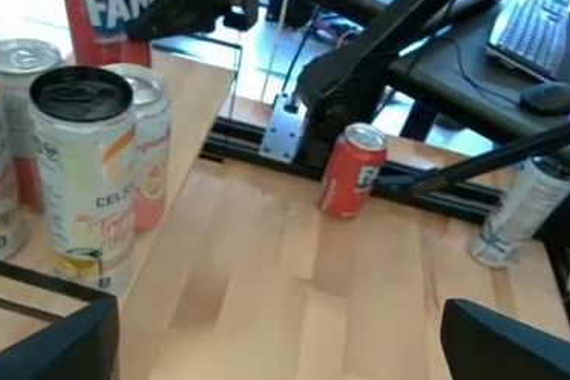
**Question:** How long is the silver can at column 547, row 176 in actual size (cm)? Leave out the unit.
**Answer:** 15.9

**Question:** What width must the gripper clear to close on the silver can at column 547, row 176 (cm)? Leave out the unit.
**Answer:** 5.7

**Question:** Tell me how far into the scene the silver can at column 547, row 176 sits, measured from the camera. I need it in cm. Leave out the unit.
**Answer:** 55.2

